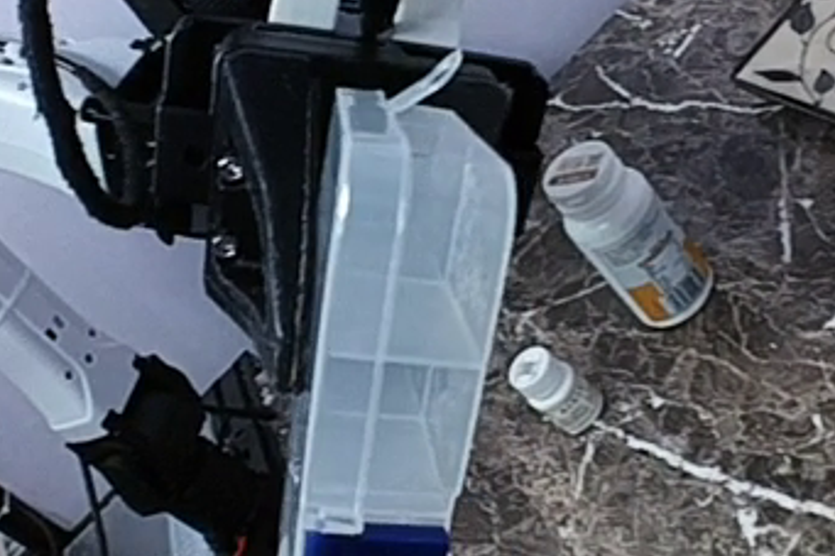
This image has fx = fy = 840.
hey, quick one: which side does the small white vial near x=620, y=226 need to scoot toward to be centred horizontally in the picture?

left

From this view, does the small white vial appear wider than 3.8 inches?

No.

